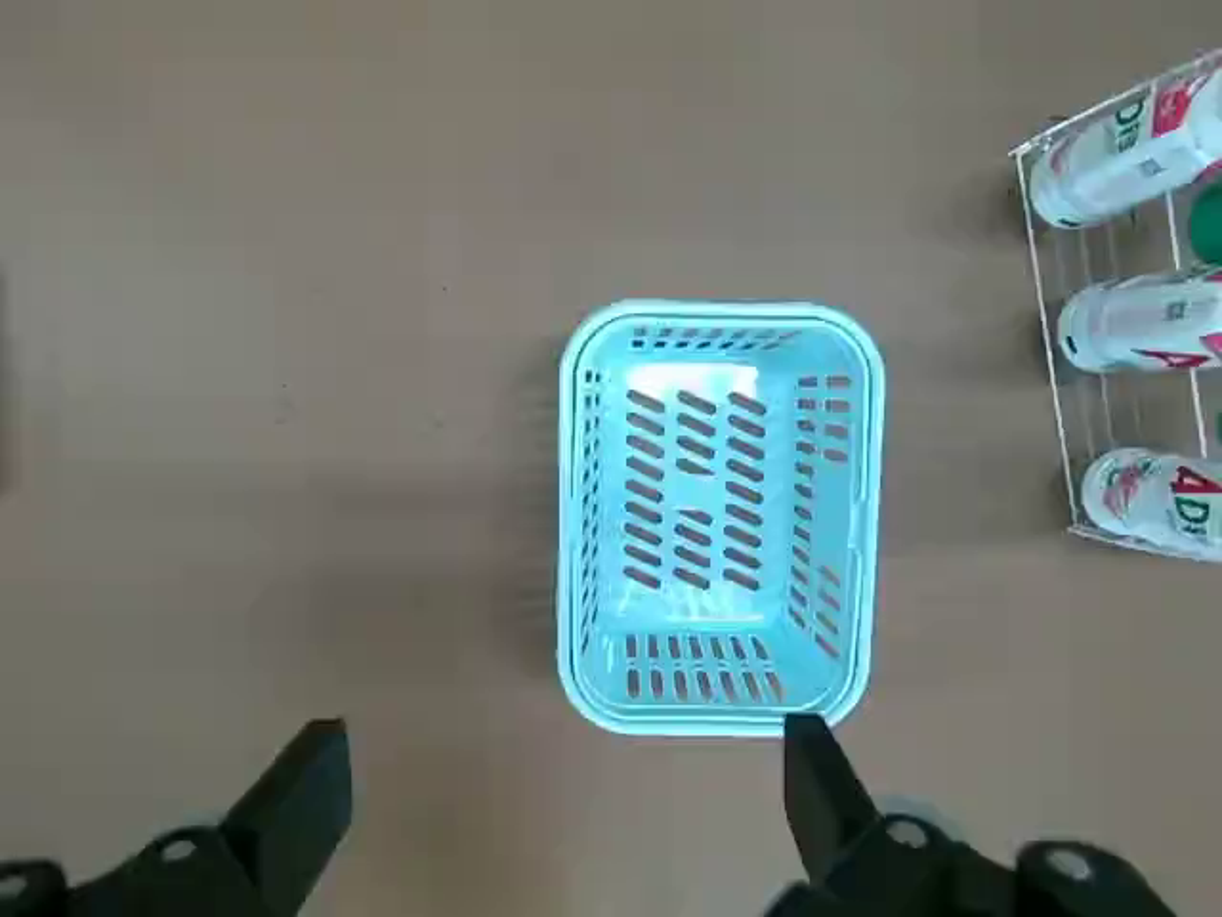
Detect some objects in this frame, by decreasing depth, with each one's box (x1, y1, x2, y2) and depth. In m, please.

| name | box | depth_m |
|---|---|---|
| white wire rack | [1010, 50, 1222, 556] | 0.606 |
| light blue plastic basket | [558, 300, 884, 736] | 0.606 |
| white bottle | [1081, 447, 1222, 560] | 0.480 |
| white bottle | [1058, 266, 1222, 371] | 0.454 |
| white bottle | [1031, 65, 1222, 227] | 0.417 |

